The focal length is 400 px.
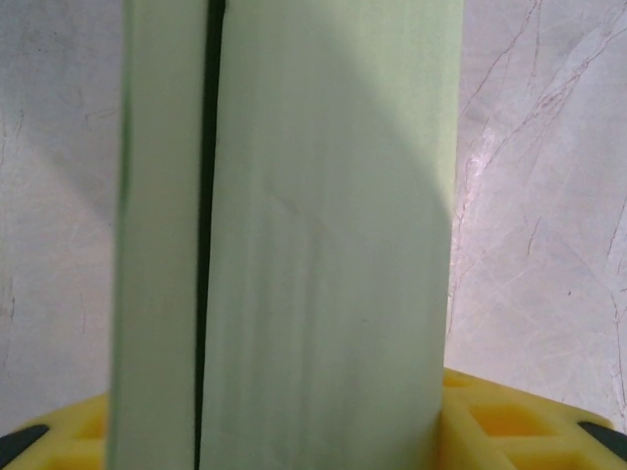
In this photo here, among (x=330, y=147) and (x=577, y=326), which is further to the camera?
(x=577, y=326)

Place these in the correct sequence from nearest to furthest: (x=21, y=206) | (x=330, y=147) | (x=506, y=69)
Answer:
(x=330, y=147)
(x=21, y=206)
(x=506, y=69)

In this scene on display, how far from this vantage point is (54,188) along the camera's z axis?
0.152 metres

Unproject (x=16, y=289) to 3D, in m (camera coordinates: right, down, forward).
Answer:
(-0.117, 0.022, 0.152)

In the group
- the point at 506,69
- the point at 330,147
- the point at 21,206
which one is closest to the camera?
the point at 330,147

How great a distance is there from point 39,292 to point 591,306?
23.7cm

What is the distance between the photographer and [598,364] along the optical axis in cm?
18.2

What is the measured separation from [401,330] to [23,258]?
15.6 cm

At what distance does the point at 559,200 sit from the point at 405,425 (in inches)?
6.14

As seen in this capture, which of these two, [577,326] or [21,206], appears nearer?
[21,206]

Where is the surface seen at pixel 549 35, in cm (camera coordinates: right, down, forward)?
(10.4, -8.8, 17.4)

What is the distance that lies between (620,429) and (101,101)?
27.0cm

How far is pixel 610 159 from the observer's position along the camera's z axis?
0.179 metres

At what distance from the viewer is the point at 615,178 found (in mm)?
180

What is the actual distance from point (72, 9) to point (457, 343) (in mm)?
209

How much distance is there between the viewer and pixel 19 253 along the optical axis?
0.151 metres

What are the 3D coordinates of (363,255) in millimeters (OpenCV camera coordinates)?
(7, 3, 58)

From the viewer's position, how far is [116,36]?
153 millimetres

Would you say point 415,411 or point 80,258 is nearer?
point 415,411

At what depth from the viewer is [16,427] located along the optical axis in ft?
0.503

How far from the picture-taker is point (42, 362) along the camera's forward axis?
15.4 cm

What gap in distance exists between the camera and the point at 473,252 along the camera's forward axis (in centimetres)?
17.3
